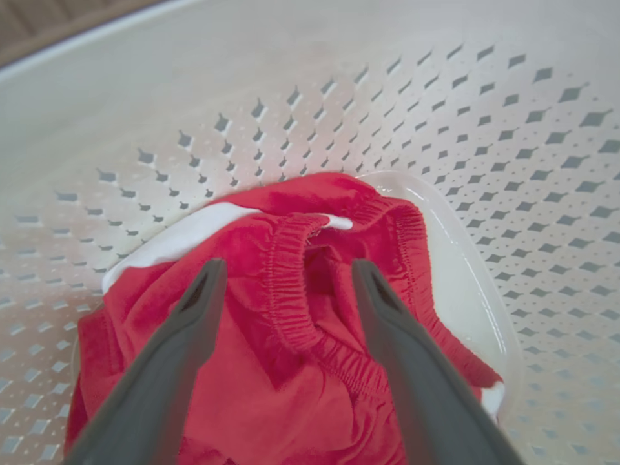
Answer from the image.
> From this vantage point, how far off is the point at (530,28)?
about 100mm
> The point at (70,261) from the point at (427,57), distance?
about 146mm
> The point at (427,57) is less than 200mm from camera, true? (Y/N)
Y
